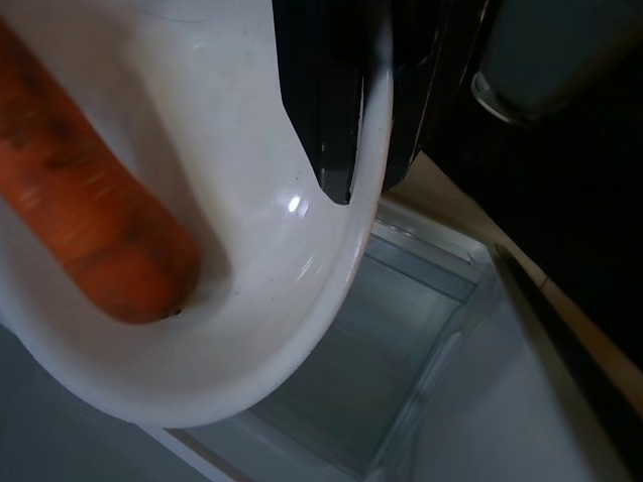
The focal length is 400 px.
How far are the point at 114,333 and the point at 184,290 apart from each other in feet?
0.082

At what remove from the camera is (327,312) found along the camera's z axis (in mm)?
81

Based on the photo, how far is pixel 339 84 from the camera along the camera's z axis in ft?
0.216

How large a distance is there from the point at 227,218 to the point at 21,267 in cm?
6.7

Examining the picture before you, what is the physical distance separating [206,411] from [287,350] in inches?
1.19

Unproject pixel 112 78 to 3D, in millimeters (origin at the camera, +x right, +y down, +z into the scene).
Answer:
(-79, -61, 150)

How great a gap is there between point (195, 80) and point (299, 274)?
0.270 ft

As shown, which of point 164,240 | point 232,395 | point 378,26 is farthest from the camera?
point 164,240

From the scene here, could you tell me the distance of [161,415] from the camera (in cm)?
10.1

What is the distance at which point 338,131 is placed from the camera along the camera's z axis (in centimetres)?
7.2

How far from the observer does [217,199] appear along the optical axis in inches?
5.78

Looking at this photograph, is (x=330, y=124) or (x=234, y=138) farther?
(x=234, y=138)

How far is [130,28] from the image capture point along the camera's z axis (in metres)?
0.145

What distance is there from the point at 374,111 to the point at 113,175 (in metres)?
0.101

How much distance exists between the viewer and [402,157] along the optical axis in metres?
0.079

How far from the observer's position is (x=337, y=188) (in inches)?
3.29

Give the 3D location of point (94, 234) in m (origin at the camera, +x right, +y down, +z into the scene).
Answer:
(-0.070, -0.002, 0.122)

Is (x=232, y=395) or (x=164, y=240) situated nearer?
(x=232, y=395)

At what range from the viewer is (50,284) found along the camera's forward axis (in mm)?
128

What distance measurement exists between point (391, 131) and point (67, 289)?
0.117 m

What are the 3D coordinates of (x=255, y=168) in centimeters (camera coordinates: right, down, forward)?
(-2.3, -2.5, 13.9)

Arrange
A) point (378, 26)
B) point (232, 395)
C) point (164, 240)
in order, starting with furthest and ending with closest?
point (164, 240), point (232, 395), point (378, 26)

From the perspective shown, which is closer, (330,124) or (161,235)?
(330,124)
